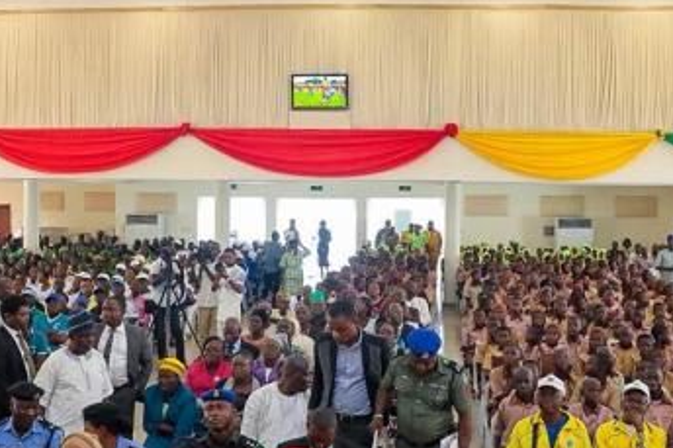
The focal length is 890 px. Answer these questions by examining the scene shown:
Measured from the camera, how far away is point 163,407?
18.8 ft

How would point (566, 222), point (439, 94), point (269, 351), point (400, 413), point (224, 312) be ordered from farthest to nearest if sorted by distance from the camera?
point (566, 222) > point (439, 94) > point (224, 312) > point (269, 351) > point (400, 413)

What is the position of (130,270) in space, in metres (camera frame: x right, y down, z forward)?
(-2.46, 0.56, 10.73)

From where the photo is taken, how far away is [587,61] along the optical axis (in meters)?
13.0

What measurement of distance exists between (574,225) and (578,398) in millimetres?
15890

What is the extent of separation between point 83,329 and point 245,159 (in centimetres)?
745

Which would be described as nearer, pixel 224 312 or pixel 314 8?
pixel 224 312

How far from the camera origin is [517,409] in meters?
6.03

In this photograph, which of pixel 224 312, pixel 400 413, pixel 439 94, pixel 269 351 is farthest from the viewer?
pixel 439 94

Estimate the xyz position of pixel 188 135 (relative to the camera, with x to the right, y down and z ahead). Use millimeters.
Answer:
(-2223, -1327, 13540)

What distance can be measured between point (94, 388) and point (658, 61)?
996 centimetres

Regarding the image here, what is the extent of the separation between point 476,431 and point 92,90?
8.17m

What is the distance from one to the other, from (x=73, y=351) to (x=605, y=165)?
9.04 m

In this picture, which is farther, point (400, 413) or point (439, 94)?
point (439, 94)

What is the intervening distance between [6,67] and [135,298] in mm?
5726

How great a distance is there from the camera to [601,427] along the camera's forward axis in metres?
5.42

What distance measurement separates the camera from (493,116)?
13.1 meters

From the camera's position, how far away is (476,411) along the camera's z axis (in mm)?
8895

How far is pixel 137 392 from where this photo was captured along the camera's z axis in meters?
6.72

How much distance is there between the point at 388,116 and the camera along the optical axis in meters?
13.3

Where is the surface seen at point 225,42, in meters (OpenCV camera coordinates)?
(-1.65, -2.73, 13.44)

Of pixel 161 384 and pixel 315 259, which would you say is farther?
pixel 315 259

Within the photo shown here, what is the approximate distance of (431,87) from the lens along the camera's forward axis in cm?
1318
